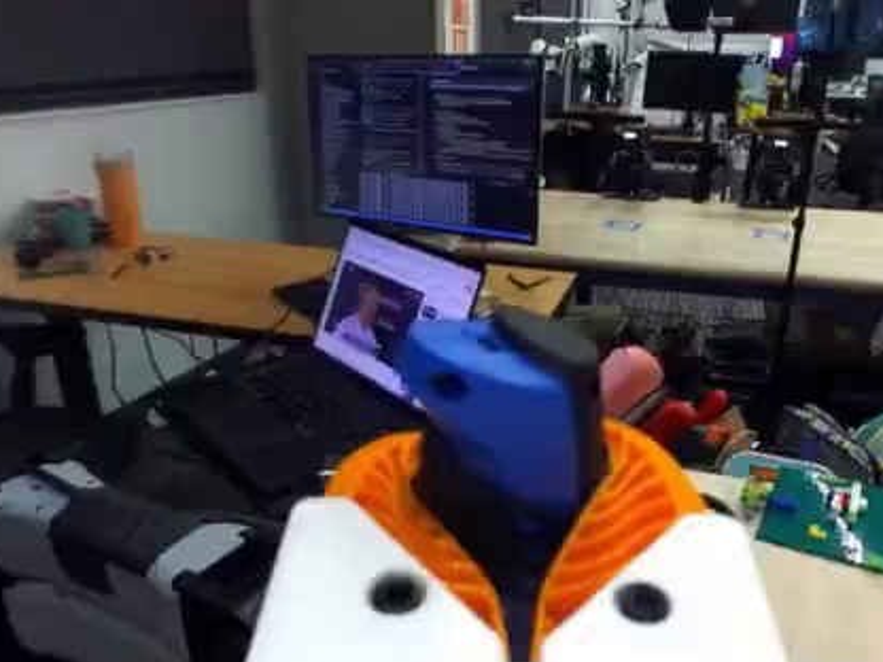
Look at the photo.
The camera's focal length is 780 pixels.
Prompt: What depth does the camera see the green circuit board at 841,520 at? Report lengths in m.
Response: 0.803 m

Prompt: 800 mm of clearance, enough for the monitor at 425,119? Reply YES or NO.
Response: YES

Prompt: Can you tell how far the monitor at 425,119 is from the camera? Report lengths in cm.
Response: 159.0 cm

